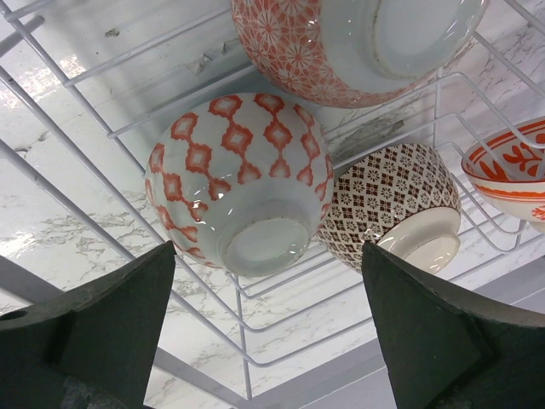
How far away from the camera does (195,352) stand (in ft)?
1.28

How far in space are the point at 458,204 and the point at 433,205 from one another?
30mm

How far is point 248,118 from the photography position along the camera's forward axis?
0.17 metres

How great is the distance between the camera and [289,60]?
13.2cm

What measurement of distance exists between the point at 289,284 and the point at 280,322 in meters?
0.06

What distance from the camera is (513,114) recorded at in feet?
0.96

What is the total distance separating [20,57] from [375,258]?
18.4 cm

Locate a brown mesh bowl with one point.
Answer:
[391,201]

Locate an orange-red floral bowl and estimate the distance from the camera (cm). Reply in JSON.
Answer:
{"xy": [336, 43], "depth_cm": 12.0}

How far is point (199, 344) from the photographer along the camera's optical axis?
380 mm

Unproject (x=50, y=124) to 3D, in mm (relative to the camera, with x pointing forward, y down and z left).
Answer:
(176, -43, 117)

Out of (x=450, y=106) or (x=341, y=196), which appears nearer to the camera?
(x=341, y=196)

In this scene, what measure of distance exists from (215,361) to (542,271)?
0.58 meters

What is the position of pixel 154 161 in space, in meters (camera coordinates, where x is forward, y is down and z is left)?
(0.176, -0.023, 0.062)

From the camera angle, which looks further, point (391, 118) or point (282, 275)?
point (282, 275)

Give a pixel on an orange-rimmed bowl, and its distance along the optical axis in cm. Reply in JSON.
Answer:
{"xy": [511, 166], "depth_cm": 25.8}

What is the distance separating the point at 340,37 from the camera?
0.12m

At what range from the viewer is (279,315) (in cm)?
39.3

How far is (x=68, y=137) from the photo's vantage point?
18.6cm

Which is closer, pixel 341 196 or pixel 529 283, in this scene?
pixel 341 196
